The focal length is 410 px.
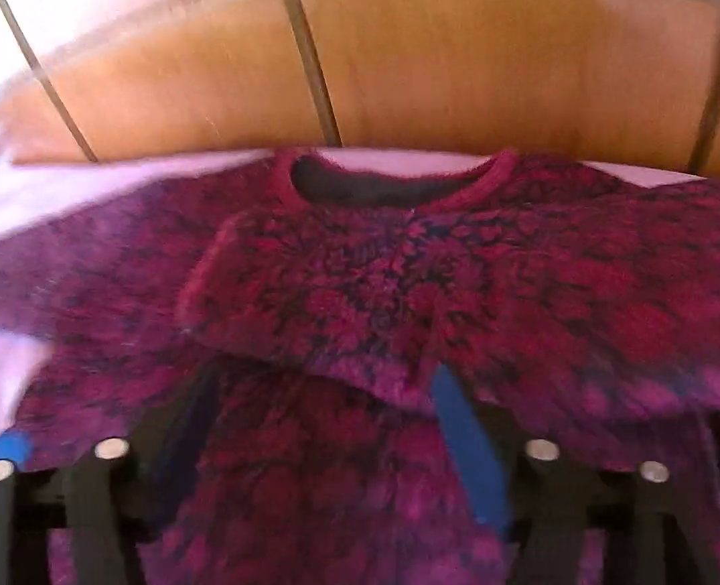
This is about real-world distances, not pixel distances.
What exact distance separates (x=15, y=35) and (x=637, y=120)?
2.394ft

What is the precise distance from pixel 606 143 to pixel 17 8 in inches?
26.73

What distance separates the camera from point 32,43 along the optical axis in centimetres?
33.5

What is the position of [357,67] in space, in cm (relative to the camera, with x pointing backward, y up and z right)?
(-33.1, 20.0, 0.1)

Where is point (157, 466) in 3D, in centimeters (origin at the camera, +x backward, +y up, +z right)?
(-7.0, -3.5, -3.9)

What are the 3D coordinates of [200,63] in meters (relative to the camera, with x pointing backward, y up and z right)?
(-0.353, 0.232, -0.159)

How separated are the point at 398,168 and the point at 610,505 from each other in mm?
258

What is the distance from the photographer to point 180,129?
42.8 cm

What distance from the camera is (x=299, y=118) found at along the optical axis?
0.39 metres

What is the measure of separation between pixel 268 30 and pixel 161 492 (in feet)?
1.23

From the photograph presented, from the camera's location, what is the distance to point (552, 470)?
8.3 centimetres

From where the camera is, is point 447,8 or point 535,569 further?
point 447,8

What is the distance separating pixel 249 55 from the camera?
0.34 m

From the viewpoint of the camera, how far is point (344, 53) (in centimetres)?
32.2

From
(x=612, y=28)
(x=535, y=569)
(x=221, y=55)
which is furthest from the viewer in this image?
(x=221, y=55)

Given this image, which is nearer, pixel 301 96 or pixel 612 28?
pixel 612 28

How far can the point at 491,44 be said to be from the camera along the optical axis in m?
0.28

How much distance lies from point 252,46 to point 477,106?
21.5 centimetres

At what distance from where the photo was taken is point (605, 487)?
78 mm

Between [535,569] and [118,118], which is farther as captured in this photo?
[118,118]

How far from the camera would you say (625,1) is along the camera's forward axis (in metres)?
0.22

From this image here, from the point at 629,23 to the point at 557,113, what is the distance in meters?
0.11

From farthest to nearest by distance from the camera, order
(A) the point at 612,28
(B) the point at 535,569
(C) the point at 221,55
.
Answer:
1. (C) the point at 221,55
2. (A) the point at 612,28
3. (B) the point at 535,569
